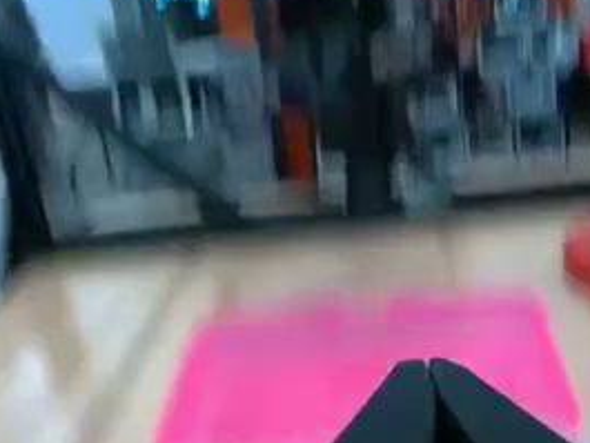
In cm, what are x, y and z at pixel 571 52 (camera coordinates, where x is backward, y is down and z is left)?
(-198.9, -47.3, -77.4)

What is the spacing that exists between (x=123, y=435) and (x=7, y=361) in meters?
0.14

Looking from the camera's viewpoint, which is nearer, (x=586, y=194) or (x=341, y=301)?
(x=341, y=301)

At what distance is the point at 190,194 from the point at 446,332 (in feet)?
1.27

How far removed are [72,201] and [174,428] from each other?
0.44 m

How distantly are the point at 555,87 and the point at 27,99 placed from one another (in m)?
1.68

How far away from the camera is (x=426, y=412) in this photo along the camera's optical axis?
83mm

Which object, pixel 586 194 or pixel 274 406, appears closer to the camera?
pixel 274 406

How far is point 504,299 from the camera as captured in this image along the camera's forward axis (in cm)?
45.6

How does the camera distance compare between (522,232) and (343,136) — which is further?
(343,136)

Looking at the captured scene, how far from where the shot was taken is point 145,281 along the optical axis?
599mm

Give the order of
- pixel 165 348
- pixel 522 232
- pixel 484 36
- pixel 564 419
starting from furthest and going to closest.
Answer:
pixel 484 36 → pixel 522 232 → pixel 165 348 → pixel 564 419

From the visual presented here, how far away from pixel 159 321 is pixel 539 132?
1759 mm

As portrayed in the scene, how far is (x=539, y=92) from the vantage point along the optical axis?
2.02 metres

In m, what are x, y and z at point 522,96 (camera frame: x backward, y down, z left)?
(-2.028, -0.354, -0.647)

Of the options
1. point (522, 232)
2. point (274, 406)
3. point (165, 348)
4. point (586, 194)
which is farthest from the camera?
point (586, 194)

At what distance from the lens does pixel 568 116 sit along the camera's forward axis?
210.9cm

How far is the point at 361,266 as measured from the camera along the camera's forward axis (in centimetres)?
57.5

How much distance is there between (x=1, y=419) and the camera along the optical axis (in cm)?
42.9

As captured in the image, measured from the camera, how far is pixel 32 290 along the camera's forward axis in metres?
0.61

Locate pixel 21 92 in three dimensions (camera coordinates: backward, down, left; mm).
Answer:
(-689, -117, 249)

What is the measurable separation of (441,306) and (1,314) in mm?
342

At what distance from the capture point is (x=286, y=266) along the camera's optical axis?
593 mm
